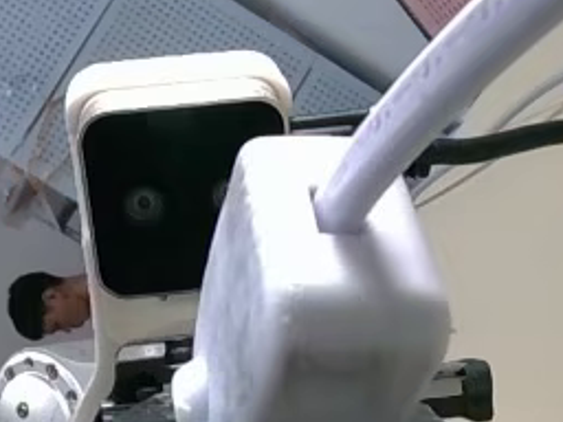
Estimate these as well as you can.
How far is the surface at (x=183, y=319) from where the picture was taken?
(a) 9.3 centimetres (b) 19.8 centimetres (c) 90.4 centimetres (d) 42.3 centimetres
b
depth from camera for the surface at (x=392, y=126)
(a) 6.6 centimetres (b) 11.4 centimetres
a
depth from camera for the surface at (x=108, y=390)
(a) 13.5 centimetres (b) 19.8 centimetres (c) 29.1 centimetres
b
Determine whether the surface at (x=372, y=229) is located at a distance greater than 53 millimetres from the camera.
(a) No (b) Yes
b
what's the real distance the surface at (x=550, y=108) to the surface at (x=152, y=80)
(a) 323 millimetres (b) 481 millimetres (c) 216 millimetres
b
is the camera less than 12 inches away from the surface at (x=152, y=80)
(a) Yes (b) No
a
